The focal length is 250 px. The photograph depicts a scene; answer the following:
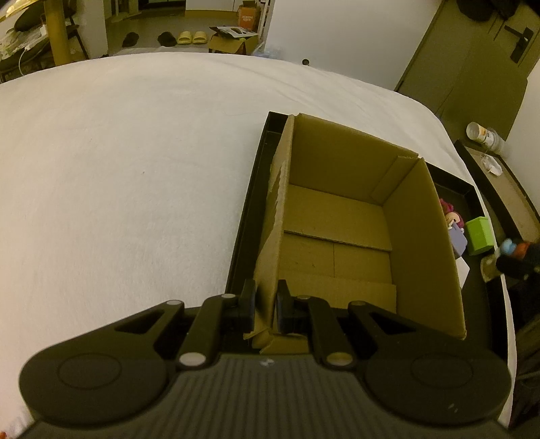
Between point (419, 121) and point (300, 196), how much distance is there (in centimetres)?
43.8

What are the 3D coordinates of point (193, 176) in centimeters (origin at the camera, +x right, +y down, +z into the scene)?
(-8.7, -5.9, 29.1)

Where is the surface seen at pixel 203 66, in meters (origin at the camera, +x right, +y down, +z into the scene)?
(-0.131, -0.333, 0.443)

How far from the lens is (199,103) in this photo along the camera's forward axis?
371mm

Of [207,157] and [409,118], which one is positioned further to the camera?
[409,118]

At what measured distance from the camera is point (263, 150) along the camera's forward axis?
0.335m

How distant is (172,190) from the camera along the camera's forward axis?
27.6 cm

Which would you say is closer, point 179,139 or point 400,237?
point 400,237

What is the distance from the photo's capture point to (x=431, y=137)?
0.463 metres

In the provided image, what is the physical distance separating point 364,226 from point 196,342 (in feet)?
0.860

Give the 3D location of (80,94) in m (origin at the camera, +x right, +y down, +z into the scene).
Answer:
(-0.369, -0.259, 0.347)

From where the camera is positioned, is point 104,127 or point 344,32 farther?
point 344,32

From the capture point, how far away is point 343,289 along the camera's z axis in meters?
0.231

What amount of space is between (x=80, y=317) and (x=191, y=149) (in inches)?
9.55

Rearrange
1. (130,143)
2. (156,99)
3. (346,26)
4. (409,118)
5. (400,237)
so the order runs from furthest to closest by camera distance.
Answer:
(346,26) > (409,118) > (156,99) > (130,143) > (400,237)

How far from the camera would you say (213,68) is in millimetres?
443

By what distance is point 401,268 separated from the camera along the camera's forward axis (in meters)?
0.243

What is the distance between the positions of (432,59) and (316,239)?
150.1 cm

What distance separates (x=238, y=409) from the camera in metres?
0.042

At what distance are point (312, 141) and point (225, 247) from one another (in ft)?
0.452

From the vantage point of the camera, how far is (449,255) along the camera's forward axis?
0.570 feet

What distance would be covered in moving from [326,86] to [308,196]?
13.04 inches

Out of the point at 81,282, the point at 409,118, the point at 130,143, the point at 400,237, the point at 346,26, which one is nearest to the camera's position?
the point at 81,282
